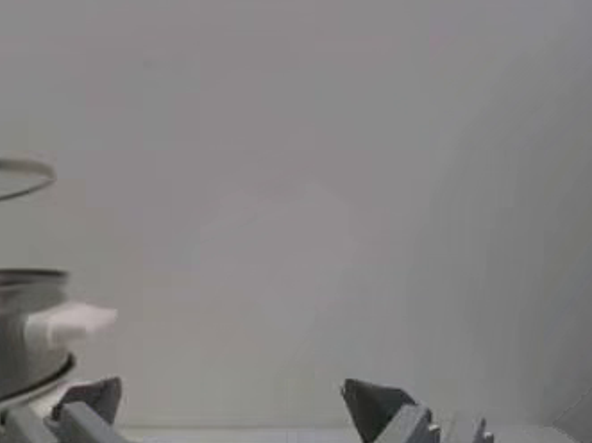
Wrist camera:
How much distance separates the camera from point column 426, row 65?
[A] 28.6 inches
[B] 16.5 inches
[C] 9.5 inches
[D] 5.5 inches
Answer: [A] 28.6 inches
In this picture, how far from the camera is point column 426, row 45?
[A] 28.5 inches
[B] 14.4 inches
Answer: [A] 28.5 inches
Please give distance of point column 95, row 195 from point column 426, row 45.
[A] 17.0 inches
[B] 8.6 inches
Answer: [A] 17.0 inches
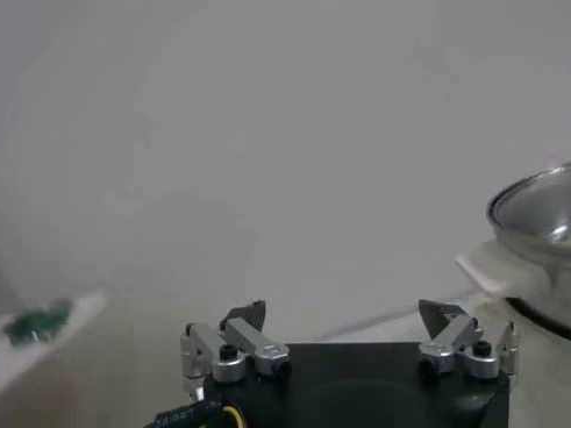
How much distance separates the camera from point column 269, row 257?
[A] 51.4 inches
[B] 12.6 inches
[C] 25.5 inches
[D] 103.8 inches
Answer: [C] 25.5 inches
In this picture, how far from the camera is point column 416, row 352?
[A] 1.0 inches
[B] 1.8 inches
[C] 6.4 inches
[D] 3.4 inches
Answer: [C] 6.4 inches
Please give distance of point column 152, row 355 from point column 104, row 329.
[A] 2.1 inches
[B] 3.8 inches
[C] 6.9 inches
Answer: [B] 3.8 inches
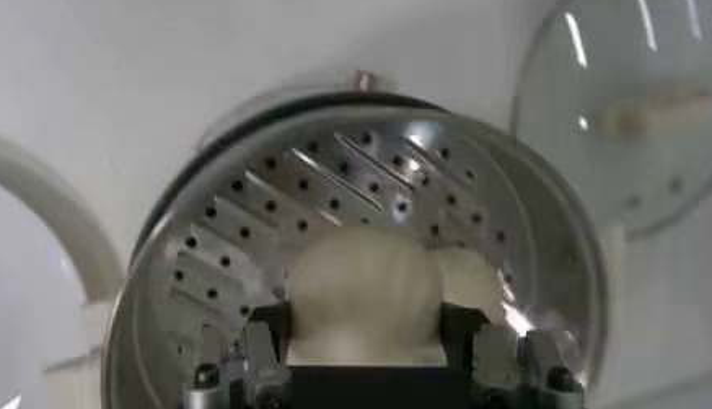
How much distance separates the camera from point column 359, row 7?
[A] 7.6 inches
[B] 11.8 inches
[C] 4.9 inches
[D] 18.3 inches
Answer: [D] 18.3 inches
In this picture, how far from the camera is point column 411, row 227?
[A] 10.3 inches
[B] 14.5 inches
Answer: [B] 14.5 inches
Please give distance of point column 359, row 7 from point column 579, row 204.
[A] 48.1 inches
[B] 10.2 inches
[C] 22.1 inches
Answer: [B] 10.2 inches
